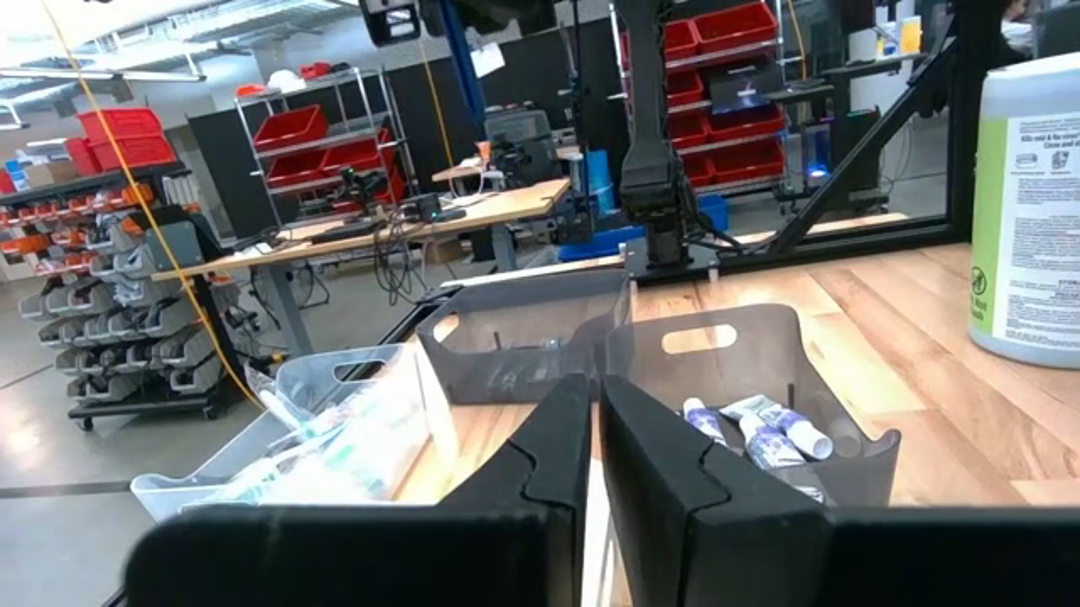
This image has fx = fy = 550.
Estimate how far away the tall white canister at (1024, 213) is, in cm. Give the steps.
True size ≈ 21.1 cm
Endpoints: (1024, 64), (1024, 359)
Size in pixels = 359 − 64 = 295 px
Depth = focal length × true size / size in pixels = 550 × 21.1 / 295 = 39.3 cm
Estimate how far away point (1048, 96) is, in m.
0.350
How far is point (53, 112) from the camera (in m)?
4.236
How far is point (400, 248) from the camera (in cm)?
227.4
